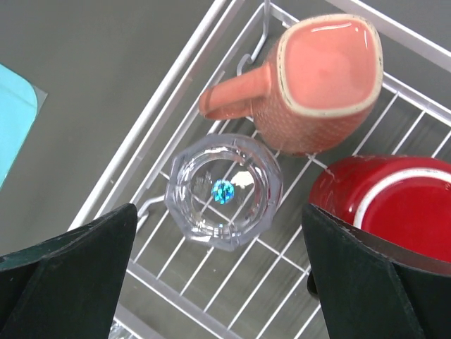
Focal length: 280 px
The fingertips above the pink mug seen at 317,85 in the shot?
No.
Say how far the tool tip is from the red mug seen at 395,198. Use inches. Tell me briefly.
3.8 in, roughly.
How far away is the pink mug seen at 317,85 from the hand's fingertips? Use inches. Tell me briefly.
3.1 in in a straight line.
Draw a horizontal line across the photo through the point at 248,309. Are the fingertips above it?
Yes.
